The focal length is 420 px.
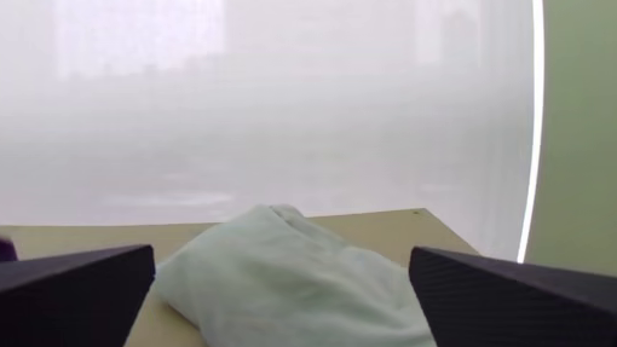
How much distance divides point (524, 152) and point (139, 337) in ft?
2.42

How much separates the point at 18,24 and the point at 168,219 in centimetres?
43.6

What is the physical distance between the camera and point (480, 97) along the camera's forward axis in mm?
701

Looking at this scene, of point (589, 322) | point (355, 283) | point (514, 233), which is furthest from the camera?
point (514, 233)

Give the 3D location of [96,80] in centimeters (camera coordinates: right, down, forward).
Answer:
(-34.3, -14.8, 59.8)

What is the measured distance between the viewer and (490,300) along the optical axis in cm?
7.1

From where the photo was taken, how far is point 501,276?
6.8 centimetres

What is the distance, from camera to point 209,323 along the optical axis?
30.0 cm

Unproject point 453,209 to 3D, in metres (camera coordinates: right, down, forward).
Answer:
(0.273, 0.070, 0.751)

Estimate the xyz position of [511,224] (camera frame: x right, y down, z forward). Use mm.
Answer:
(419, 109, 784)

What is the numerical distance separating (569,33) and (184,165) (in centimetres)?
78.2

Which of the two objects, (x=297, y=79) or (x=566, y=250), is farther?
(x=566, y=250)

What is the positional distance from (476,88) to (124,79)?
604 millimetres

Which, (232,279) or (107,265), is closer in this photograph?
(107,265)

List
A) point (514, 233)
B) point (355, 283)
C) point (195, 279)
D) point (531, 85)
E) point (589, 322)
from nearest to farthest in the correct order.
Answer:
point (589, 322) < point (355, 283) < point (195, 279) < point (531, 85) < point (514, 233)

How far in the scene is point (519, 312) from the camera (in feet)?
0.20

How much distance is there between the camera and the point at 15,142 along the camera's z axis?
597mm

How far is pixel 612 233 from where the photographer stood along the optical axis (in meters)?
0.83

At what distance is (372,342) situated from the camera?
24.4cm

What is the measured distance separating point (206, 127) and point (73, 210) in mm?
287

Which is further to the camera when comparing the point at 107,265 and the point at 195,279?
the point at 195,279

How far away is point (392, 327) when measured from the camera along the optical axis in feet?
0.83

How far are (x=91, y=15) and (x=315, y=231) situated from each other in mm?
503
